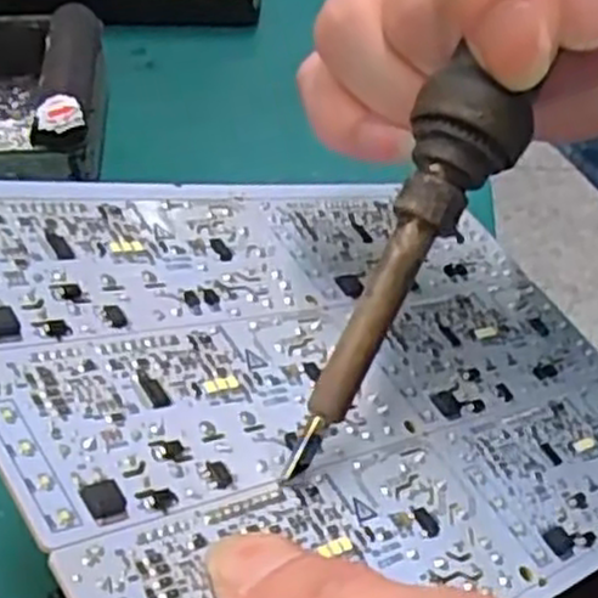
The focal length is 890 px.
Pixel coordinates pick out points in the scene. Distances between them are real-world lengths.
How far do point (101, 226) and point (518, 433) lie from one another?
0.119 metres

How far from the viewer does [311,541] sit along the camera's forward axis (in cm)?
16.8

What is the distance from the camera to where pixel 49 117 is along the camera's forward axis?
0.996 feet

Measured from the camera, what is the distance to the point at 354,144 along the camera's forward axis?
0.690ft

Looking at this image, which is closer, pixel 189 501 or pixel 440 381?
pixel 189 501

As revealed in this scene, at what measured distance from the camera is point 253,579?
14.2 centimetres

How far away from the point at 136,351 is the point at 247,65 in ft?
0.769

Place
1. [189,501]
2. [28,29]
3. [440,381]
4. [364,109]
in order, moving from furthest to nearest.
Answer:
[28,29] → [440,381] → [364,109] → [189,501]

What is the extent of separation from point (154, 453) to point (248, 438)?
24 mm

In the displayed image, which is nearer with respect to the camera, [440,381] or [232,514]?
[232,514]

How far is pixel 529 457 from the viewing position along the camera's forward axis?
22.9cm

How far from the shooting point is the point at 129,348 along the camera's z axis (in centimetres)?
18.2

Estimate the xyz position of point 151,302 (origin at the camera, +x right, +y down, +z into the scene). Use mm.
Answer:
(-33, 1, 196)

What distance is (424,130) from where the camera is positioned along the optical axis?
17.5cm

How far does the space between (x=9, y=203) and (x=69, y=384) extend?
2.01 inches

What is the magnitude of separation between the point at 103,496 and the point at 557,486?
0.127 metres

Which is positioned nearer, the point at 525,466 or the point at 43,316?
the point at 43,316

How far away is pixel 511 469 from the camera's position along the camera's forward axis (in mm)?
221

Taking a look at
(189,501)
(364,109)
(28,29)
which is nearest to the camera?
(189,501)

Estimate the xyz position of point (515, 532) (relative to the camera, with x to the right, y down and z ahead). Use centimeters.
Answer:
(5.0, 5.4, 20.4)

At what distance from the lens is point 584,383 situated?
27.2 cm

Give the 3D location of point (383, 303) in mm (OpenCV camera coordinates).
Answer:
(16, 1, 175)

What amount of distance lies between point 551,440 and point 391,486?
0.220 ft
